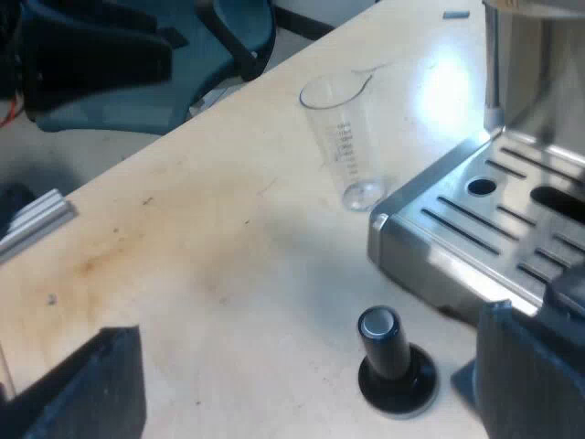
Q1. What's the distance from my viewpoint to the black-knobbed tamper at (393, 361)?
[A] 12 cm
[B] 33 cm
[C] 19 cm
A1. B

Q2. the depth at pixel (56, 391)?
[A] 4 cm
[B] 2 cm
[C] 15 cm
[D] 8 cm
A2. D

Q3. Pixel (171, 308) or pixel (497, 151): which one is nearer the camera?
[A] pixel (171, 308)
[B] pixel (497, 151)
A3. B

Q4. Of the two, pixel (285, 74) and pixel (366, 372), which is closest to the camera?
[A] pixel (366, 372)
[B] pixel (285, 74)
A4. A

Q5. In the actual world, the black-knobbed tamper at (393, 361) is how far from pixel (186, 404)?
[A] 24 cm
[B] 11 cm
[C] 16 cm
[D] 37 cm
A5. C

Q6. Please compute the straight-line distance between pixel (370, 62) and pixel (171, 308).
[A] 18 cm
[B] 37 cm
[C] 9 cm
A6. B

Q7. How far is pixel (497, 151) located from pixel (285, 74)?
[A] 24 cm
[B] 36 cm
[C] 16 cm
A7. B

